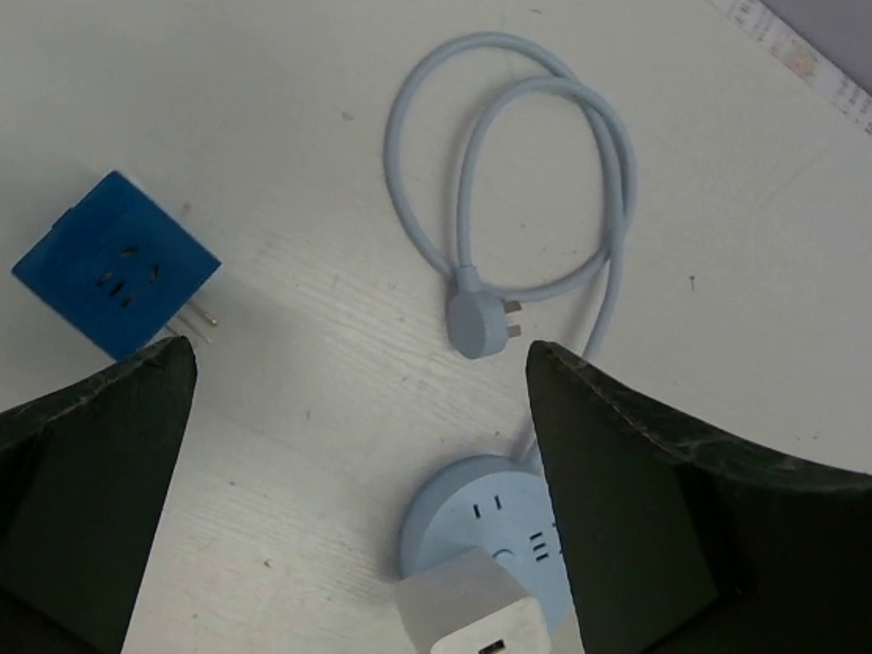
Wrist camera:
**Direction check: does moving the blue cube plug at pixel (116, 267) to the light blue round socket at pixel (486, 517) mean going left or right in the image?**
Right.

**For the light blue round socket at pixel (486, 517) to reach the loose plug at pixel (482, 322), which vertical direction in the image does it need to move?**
Up.

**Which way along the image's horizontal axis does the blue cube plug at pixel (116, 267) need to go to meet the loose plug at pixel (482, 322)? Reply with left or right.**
Right.

